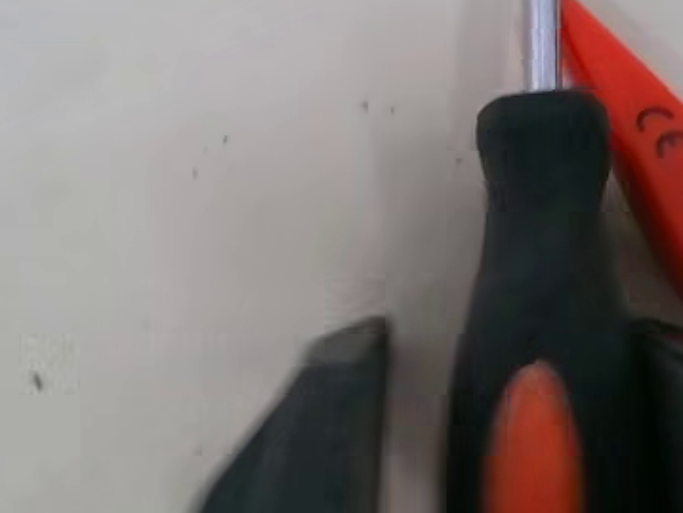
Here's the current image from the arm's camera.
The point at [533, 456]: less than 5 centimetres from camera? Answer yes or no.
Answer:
No.
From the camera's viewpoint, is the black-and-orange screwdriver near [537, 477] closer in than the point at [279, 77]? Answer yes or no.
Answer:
Yes.
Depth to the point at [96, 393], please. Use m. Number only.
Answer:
0.105
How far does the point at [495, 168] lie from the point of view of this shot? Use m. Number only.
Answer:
0.101
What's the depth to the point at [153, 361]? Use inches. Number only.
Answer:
4.1
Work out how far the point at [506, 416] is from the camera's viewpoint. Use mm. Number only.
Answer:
79
